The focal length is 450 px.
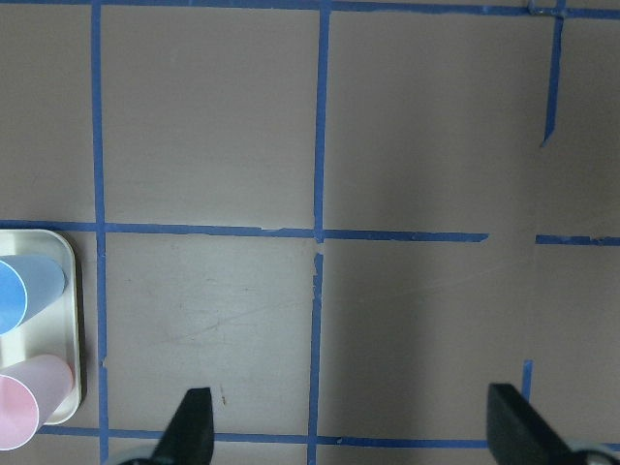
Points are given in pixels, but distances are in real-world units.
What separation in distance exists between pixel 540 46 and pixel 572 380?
0.37 metres

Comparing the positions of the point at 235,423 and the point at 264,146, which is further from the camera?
the point at 235,423

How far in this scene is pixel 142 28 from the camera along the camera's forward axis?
466 mm

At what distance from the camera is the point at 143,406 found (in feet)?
1.70

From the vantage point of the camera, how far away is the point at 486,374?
51.1 cm

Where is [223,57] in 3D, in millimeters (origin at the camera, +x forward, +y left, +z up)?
(469, 98, 182)

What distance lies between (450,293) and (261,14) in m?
0.36

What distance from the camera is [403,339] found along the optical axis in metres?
0.51

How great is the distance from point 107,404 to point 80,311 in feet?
0.37

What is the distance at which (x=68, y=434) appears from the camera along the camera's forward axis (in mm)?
521

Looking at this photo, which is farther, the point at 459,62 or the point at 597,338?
the point at 597,338

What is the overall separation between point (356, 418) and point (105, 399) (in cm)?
28.9

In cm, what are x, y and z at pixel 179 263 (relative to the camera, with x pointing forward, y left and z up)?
(49.8, 15.2, -3.3)

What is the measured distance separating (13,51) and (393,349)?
20.35 inches

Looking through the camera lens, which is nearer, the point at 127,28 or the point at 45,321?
the point at 127,28

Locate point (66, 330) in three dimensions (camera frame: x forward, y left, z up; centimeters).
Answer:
(50.1, 28.0, -10.9)

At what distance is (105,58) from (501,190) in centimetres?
44.1

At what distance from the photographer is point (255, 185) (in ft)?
1.60

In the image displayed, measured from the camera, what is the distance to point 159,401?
0.52 metres

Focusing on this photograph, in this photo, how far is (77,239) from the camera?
0.49 m

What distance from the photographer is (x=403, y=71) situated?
470 mm
